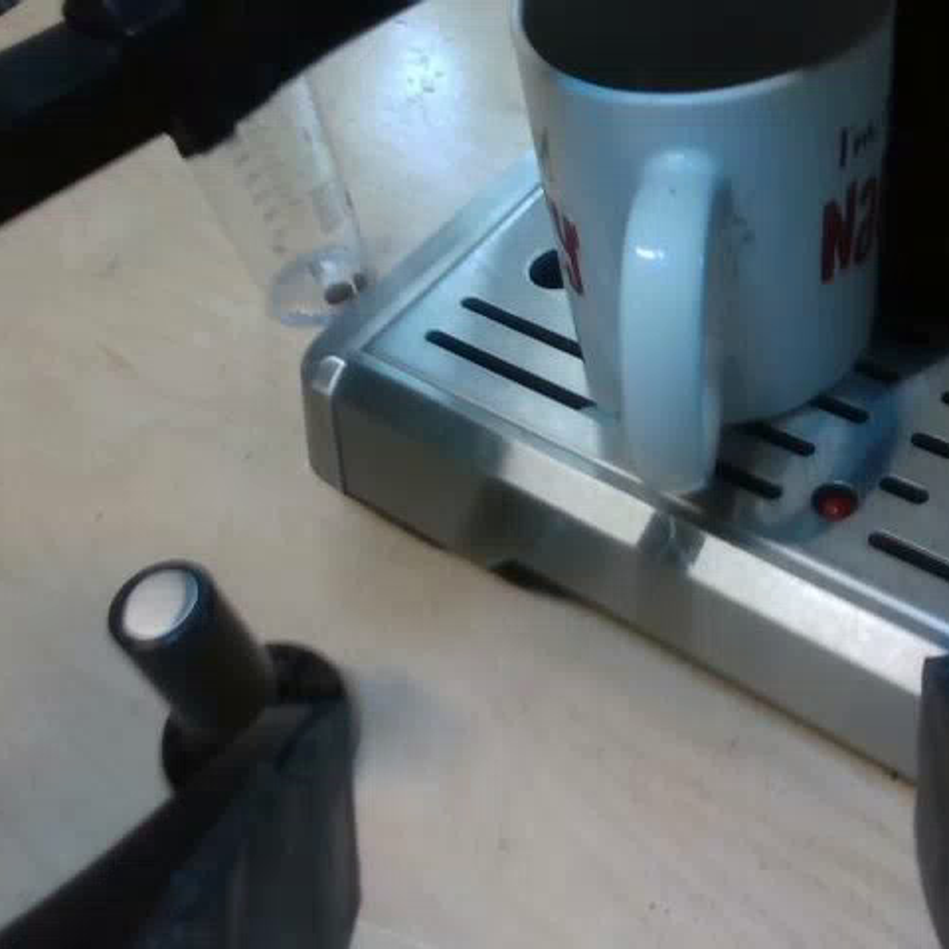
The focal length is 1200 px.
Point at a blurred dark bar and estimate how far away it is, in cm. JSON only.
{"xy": [143, 78], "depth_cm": 18.5}
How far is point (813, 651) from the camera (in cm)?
27.2
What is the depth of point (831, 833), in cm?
29.3
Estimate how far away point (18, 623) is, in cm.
36.6
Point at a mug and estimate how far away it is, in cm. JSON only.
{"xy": [774, 200], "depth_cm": 25.1}
